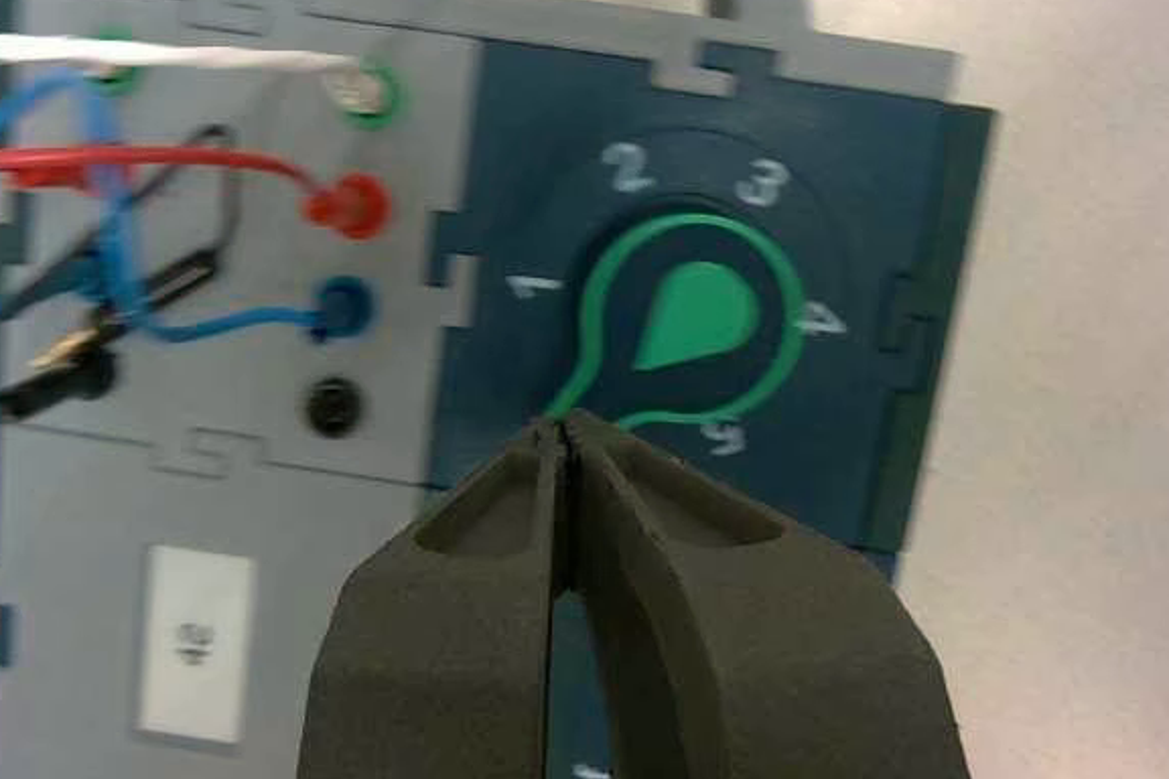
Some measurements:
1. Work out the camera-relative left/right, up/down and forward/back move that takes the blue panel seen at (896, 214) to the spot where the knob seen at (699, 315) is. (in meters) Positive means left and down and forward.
0.05, 0.02, -0.02
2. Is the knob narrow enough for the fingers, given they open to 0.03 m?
no
